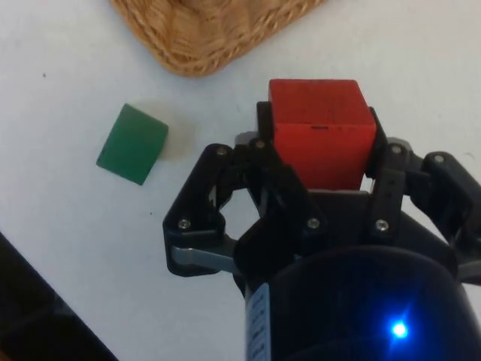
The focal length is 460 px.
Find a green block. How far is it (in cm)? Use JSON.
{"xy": [136, 141], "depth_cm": 42.8}
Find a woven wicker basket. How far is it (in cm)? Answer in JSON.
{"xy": [194, 37], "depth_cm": 39.4}
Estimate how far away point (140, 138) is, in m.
0.43
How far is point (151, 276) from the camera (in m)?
0.59
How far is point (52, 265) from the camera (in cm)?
58.1
